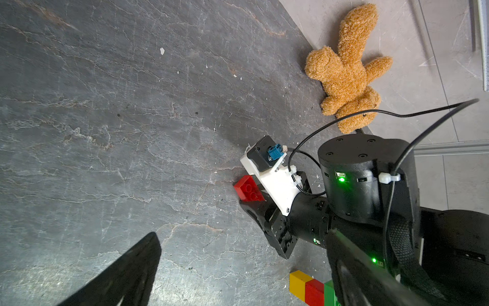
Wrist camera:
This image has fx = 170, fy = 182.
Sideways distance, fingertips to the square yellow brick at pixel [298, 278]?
right 11.1 cm
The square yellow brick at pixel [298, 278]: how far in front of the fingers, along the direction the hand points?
13.4 cm
